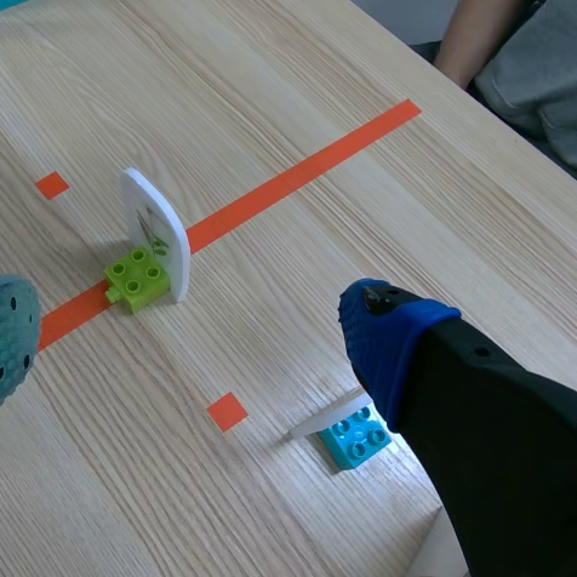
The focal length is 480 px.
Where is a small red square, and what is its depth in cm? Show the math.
Pixel: (228, 412)
Opposite edges: (214, 421), (239, 402)
Apparent size = √((239 - 214)² + (421 - 402)²) = 31 px
True size ≈ 2.0 cm
Distance from the camera = focal length × true size / apparent size = 480 × 2.0 / 31 = 31.0 cm
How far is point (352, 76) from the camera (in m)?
0.465
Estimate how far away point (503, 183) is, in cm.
42.9
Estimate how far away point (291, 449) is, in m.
0.304
